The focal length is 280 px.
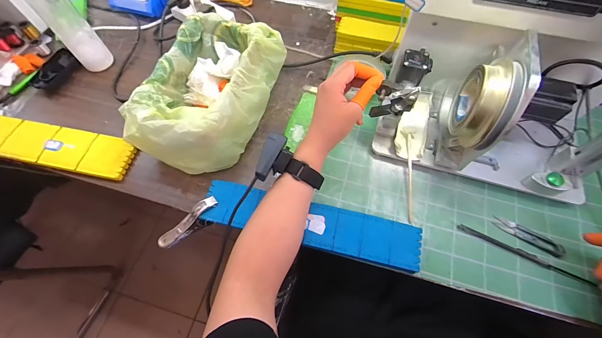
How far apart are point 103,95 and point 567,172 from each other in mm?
868

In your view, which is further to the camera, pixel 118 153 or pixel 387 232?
pixel 118 153

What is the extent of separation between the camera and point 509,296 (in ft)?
1.30

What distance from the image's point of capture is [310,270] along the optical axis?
0.48 metres

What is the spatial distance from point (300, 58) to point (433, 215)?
42.5 centimetres

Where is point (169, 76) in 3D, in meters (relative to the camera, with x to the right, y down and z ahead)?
(-0.223, -0.158, 0.469)

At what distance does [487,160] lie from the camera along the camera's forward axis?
0.47 metres

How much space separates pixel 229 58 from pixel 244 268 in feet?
1.24

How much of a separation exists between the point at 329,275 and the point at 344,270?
0.03 metres

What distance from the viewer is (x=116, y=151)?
50.6cm

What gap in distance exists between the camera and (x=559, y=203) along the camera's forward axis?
439 millimetres

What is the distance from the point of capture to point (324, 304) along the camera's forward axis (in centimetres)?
46.4

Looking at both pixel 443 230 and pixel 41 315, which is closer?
pixel 443 230

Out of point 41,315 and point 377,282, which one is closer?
point 377,282

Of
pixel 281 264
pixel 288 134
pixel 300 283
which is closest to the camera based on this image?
pixel 281 264

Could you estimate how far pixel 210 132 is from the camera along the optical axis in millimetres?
429

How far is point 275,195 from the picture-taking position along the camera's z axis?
37.9cm

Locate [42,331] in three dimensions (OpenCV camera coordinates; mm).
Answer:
(-971, 611, 1039)

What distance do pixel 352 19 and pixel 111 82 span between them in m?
0.54

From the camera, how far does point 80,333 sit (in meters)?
0.94

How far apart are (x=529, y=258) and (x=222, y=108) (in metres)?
0.52

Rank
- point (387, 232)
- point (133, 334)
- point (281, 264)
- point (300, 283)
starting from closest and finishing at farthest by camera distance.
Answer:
point (281, 264)
point (387, 232)
point (300, 283)
point (133, 334)

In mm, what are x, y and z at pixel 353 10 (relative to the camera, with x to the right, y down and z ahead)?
(115, -347, 604)
